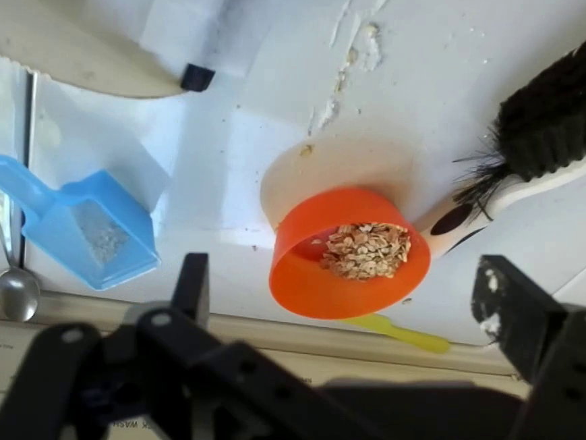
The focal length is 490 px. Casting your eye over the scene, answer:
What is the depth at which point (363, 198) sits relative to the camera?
366 mm

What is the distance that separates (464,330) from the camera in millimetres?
568

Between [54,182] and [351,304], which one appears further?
[351,304]

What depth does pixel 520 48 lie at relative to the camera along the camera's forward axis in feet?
1.029

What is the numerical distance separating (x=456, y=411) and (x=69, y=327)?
7.9 centimetres

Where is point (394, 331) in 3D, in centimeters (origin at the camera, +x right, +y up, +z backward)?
(10.8, -12.1, -54.9)

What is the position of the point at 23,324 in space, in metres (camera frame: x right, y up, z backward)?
(-0.246, -0.096, -0.433)

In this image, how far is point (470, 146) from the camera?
36.5 cm

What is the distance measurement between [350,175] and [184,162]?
4.80 inches

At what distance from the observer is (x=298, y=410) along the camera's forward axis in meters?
0.079

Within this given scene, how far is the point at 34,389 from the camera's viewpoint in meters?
0.086

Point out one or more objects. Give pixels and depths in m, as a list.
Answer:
- blue scoop [101,231]: 0.356 m
- brush [573,107]: 0.314 m

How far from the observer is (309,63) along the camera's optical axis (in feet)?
0.985

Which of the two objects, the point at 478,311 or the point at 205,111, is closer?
the point at 478,311

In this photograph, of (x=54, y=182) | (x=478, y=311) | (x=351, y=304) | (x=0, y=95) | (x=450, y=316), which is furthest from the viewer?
(x=450, y=316)

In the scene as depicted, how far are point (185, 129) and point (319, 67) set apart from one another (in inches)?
3.73

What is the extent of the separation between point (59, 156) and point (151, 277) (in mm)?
144

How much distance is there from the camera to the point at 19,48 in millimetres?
251
